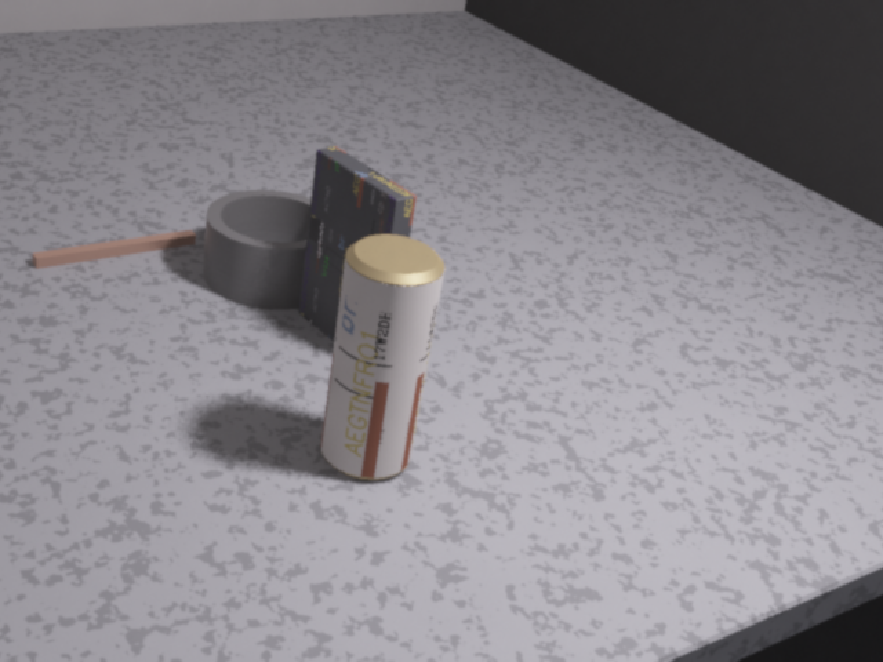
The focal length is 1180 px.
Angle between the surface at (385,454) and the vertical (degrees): 0
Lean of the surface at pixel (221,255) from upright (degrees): 0
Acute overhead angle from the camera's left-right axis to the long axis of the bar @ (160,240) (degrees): 35
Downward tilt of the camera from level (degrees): 30
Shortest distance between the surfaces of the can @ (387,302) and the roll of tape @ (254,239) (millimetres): 145
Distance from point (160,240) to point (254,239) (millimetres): 102
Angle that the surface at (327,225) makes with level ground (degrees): 90
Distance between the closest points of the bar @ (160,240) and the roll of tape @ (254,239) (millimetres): 22
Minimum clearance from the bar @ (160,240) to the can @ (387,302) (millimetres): 251
